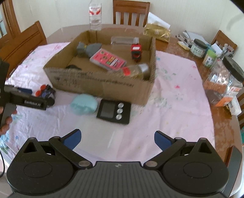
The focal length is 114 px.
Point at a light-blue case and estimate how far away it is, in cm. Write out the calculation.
Location: (84, 104)
Opposite edges: (83, 93), (84, 114)
Apparent size = sqrt((84 - 83)^2 + (114 - 93)^2) = 21 px
Actual size: about 4.5 cm
Depth = focal length * actual size / apparent size = 114 * 4.5 / 21 = 24.4 cm
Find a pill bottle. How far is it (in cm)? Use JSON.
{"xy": [135, 70], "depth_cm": 23.8}
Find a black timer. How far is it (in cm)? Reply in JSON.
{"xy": [114, 112], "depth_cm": 23.8}
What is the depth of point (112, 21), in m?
1.046
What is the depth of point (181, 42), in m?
0.464
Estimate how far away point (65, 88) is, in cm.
26.2
